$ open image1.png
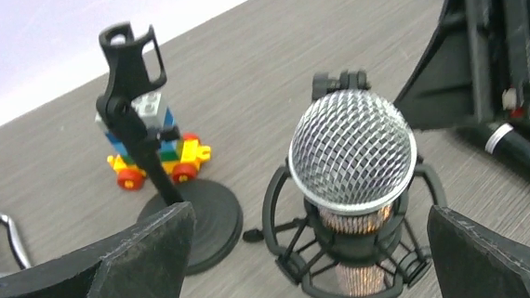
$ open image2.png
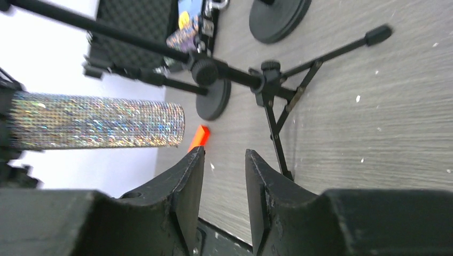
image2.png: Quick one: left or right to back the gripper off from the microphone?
right
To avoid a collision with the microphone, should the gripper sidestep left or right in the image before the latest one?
left
